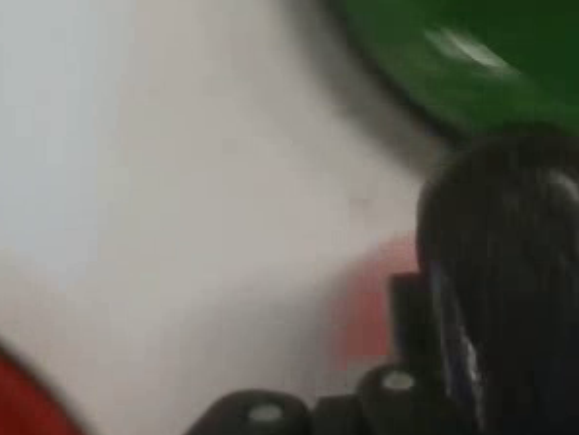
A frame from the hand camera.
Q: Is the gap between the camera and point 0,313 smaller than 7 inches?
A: no
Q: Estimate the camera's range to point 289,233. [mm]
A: ~365 millimetres
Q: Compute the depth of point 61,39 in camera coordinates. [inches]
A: ~15.1 inches
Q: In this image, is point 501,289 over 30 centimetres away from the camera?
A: no
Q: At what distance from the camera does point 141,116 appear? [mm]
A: ~377 millimetres
